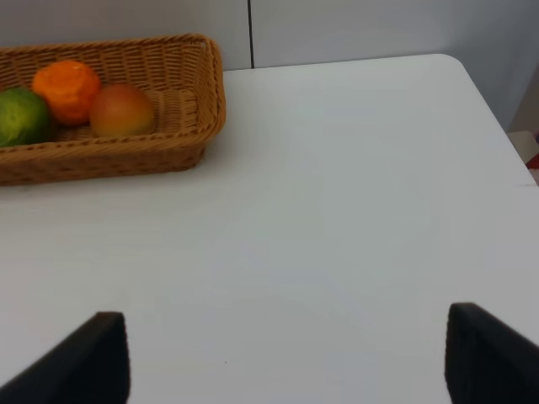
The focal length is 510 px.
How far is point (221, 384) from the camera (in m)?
0.390
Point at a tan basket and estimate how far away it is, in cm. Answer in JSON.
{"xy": [127, 151], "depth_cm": 48.6}
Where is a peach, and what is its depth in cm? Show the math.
Position in the image: (122, 110)
Endpoints: (90, 110), (154, 110)
Apparent size = 154 - 90 = 64 px
Physical size ≈ 6.6 cm
Distance from the camera = focal length × physical size / apparent size = 510 × 6.6 / 64 = 52.6 cm
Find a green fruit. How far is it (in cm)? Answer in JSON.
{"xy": [21, 118], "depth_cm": 51.6}
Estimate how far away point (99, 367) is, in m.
0.102
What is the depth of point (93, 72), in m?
0.575
